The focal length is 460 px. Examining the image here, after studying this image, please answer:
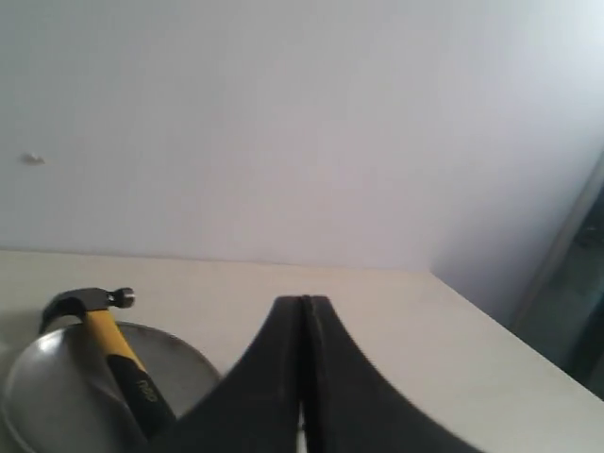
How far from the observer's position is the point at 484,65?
86.9cm

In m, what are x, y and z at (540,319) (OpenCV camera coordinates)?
(0.884, 0.421, 1.729)

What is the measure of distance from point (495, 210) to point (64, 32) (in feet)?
3.278

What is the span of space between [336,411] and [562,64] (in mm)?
1124

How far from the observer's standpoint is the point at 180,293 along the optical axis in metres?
0.635

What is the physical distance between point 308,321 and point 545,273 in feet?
5.122

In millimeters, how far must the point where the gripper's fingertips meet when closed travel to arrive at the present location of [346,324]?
633

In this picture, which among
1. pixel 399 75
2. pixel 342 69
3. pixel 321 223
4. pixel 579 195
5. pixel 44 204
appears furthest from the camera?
pixel 579 195

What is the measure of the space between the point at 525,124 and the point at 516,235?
364mm

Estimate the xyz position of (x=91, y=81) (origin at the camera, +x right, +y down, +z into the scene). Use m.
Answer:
(-0.240, -0.142, 0.539)

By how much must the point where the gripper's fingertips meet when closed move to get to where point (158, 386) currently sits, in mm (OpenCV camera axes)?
(-143, 149, 347)

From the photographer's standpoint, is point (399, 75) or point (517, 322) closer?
point (399, 75)

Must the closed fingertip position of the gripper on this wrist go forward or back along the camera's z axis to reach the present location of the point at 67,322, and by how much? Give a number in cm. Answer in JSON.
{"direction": "forward", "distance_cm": 38.4}

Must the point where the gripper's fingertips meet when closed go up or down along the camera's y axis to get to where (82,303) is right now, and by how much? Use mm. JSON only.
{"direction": "down", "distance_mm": 68}

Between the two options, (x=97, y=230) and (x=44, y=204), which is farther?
(x=97, y=230)

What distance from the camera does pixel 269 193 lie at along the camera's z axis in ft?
2.484

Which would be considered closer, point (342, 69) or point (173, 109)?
point (173, 109)

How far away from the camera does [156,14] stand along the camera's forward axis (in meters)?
0.537

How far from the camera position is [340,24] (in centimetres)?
66.8

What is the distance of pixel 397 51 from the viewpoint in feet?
2.452

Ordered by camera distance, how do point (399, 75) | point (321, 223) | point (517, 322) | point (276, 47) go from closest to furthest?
point (276, 47) < point (399, 75) < point (321, 223) < point (517, 322)

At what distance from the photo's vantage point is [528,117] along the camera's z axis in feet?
3.366

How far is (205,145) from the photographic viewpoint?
0.654 meters

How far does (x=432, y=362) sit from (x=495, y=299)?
0.779 meters

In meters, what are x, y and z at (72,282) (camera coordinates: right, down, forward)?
(-0.277, 0.094, 0.570)

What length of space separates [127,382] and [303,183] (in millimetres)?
447

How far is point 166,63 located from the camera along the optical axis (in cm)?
57.1
